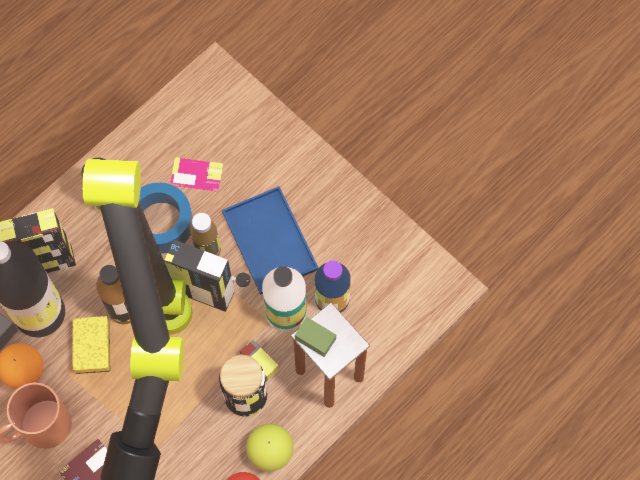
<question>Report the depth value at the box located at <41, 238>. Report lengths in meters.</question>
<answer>2.18</answer>
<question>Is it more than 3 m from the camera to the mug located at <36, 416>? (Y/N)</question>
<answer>N.</answer>
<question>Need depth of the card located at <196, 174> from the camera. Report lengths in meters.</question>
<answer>2.39</answer>
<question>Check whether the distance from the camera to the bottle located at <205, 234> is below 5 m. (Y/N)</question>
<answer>Y.</answer>
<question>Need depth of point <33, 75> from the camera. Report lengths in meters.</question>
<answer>3.44</answer>
